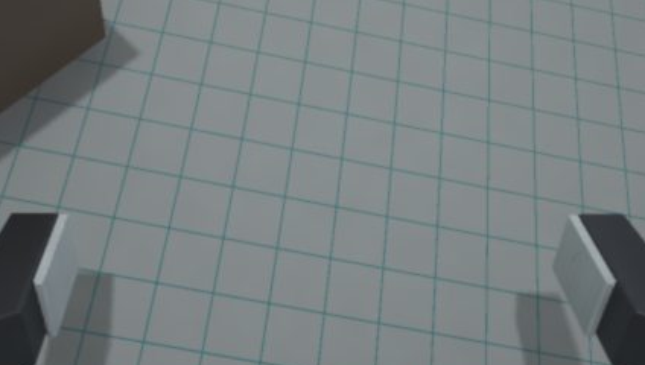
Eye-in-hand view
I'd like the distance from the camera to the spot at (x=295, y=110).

Approximately 173 mm.

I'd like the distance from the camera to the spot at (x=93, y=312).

Approximately 146 mm.

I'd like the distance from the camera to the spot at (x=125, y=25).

Approximately 171 mm.

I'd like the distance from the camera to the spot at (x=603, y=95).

Approximately 195 mm.

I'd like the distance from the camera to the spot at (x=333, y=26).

Approximately 184 mm.

